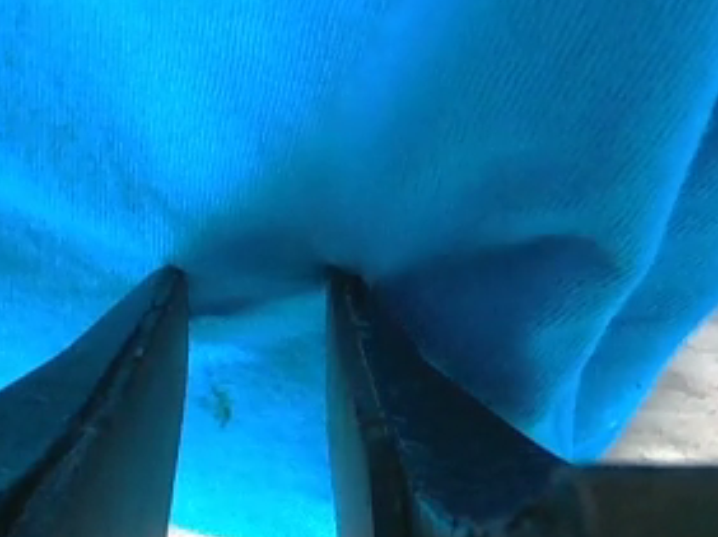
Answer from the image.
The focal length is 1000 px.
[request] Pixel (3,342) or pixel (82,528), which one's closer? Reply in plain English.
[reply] Measured from the camera, the closer of pixel (82,528) and pixel (3,342) is pixel (82,528).
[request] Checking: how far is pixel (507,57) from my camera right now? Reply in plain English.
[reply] The camera's distance to pixel (507,57) comes out to 9.6 cm.
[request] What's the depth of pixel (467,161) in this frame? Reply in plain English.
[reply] The camera is separated from pixel (467,161) by 10.6 cm.
